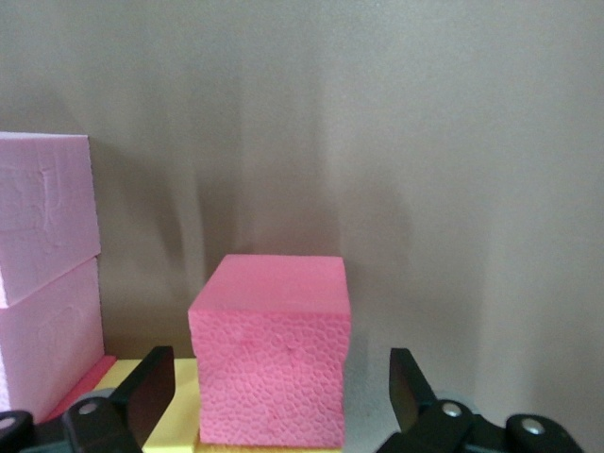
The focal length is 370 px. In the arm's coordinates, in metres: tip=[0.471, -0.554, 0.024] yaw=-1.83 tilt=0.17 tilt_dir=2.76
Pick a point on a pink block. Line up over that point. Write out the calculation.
Pink block: at (268, 349)
Going straight down, the gripper lands at: (281, 368)
Error right in the picture ~ -0.001 m
Error up in the picture ~ 0.028 m
Picture right, in the arm's axes = (cos(yaw), sin(yaw)) = (cos(-1.83), sin(-1.83)) = (-0.256, -0.967)
Picture up, in the arm's axes = (-sin(yaw), cos(yaw)) = (0.967, -0.256)
Move = error right * picture right + error up * picture up = -0.001 * (-0.256, -0.967) + 0.028 * (0.967, -0.256) = (0.027, -0.006) m
Goal = tip + move = (0.471, -0.554) + (0.027, -0.006) = (0.498, -0.560) m
Distance to move = sqrt(0.027**2 + (-0.006)**2) = 0.028 m
Lined up already (within 0.02 m)? 0.028 >= 0.02, so no
